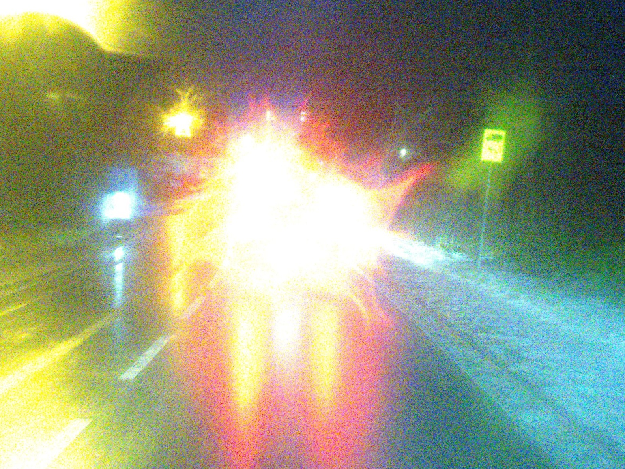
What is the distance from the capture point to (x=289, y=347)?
2261cm

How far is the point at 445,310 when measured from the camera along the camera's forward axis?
19.0 metres

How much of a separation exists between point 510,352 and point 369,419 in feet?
13.6

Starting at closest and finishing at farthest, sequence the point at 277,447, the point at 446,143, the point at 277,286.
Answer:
the point at 277,447 < the point at 277,286 < the point at 446,143

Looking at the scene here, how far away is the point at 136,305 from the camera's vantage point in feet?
193

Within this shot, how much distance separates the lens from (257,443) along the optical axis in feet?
28.8

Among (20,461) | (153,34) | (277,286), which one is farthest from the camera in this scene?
(153,34)

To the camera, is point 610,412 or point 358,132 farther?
point 358,132

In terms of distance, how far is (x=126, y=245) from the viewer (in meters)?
58.8

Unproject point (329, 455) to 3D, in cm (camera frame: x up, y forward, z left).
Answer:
(-138, 850, -11)

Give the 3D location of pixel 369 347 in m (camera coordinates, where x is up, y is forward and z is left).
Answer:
(-1.22, 14.66, -0.62)

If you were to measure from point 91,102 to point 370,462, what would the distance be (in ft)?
160

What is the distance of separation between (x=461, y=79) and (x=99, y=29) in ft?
68.7

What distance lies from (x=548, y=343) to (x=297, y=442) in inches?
238

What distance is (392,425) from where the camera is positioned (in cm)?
965

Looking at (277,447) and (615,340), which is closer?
(277,447)

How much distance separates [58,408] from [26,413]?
237mm

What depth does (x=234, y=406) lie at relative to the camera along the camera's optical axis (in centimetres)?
1032

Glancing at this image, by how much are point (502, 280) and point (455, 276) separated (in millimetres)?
2404

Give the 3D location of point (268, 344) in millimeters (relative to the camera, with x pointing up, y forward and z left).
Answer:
(-1825, 22506, 732)

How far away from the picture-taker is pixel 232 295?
22.5 m

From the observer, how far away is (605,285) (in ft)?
71.2

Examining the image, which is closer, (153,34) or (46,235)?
(46,235)
